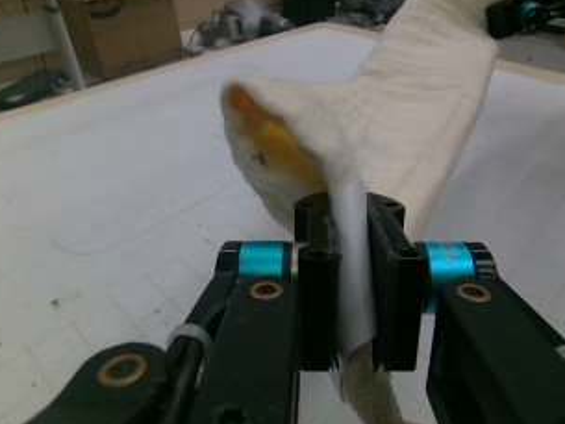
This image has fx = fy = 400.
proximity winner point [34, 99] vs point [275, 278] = point [275, 278]
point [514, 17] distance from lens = 25.7 centimeters
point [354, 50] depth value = 51.6 centimeters
